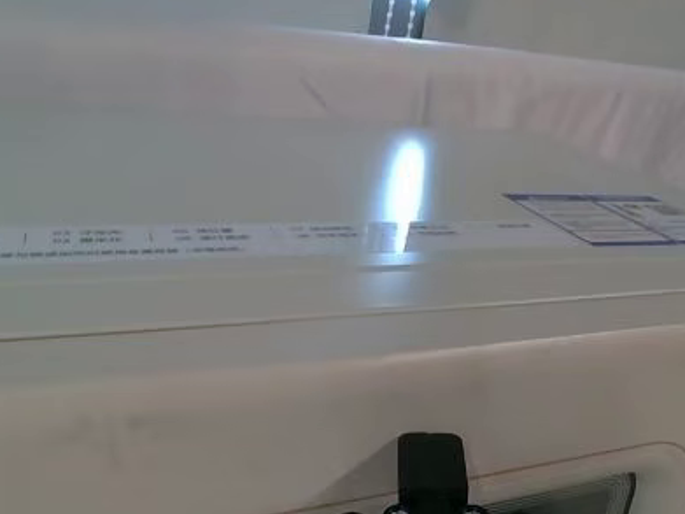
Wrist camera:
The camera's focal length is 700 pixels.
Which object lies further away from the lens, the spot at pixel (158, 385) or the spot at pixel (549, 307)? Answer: The spot at pixel (549, 307).
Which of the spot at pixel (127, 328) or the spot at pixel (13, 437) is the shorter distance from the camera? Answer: The spot at pixel (13, 437).
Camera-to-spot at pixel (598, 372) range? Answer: 19.0 cm.
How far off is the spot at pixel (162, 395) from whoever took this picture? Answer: 16.1 cm.
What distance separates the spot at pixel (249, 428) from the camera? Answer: 16.8 cm.
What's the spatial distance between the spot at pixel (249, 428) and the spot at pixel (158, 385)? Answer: 2.4 cm.
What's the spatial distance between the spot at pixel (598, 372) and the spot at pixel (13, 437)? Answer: 14.3 cm.
